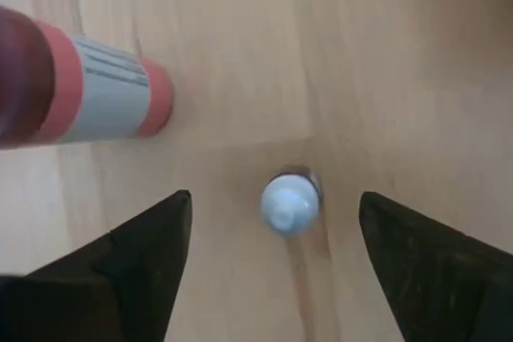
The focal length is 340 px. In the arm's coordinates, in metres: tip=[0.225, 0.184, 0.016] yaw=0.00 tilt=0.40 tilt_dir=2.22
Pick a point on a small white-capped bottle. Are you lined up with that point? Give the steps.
Small white-capped bottle: pixel (288, 201)
Spot straight below the gripper: (281, 210)
Error right in the image ≈ 0.004 m
Error up in the image ≈ 0.005 m
Image right, in the arm's axes = (cos(yaw), sin(yaw)) = (cos(0.00), sin(0.00)) = (1.000, 0.000)
Image up, in the arm's axes = (-sin(yaw), cos(yaw)) = (0.000, 1.000)
Move = error right × image right + error up × image up = 0.004 × (1.000, 0.000) + 0.005 × (0.000, 1.000) = (0.004, 0.005) m
Target = tip + move = (0.225, 0.184) + (0.004, 0.005) = (0.229, 0.189) m
Length of the move = √(0.004² + 0.005²) = 0.006 m
Lined up (within 0.02 m)? 0.006 < 0.02, so yes
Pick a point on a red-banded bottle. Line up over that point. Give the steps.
Red-banded bottle: pixel (52, 84)
Spot straight below the gripper: (281, 210)
Error right in the image ≈ -0.052 m
Error up in the image ≈ 0.036 m
Image right, in the arm's axes = (cos(yaw), sin(yaw)) = (cos(0.00), sin(0.00)) = (1.000, 0.000)
Image up, in the arm's axes = (-sin(yaw), cos(yaw)) = (0.000, 1.000)
Move = error right × image right + error up × image up = -0.052 × (1.000, 0.000) + 0.036 × (0.000, 1.000) = (-0.052, 0.036) m
Target = tip + move = (0.225, 0.184) + (-0.052, 0.036) = (0.173, 0.220) m
Length of the move = √((-0.052)² + 0.036²) = 0.063 m
Lined up already (within 0.02 m)? 0.063 ≥ 0.02, so no
